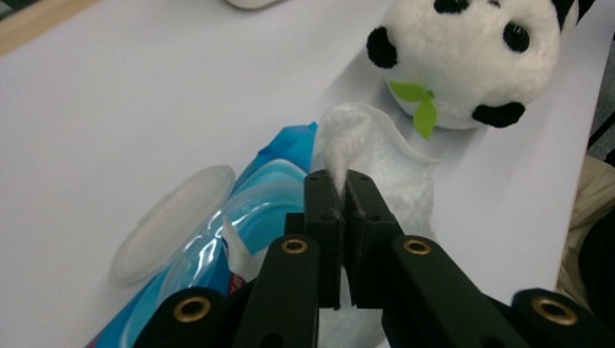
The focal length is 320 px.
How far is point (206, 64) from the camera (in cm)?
31.2
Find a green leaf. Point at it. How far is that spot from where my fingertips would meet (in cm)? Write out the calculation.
Where the fingertips would meet: pixel (334, 195), depth ≈ 11.4 cm
Green leaf: pixel (425, 113), depth ≈ 25.4 cm
Forward = object depth − fingertip depth = 25.4 − 11.4 = 14.0 cm
Right of the fingertips ≈ 8.6 cm
Down from the fingertips ≈ -5.6 cm
Total distance = √(forward² + right² + down²) = √(14.0² + 8.6² + (-5.6)²) = 17.4 cm
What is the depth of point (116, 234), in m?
0.229
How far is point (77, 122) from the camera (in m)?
0.271
